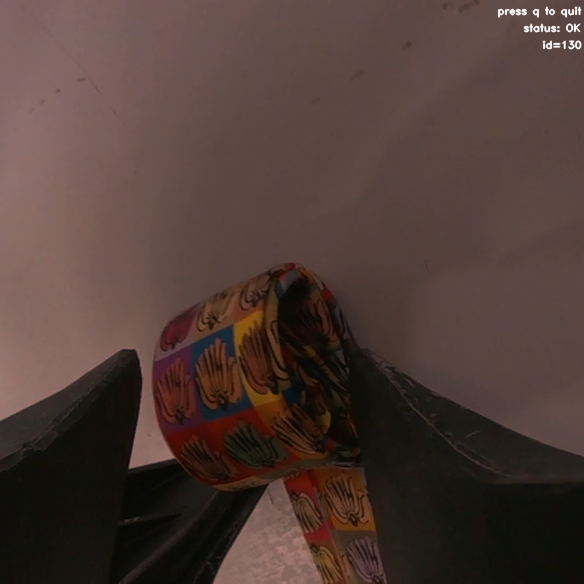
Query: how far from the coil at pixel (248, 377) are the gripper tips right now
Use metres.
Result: 0.012
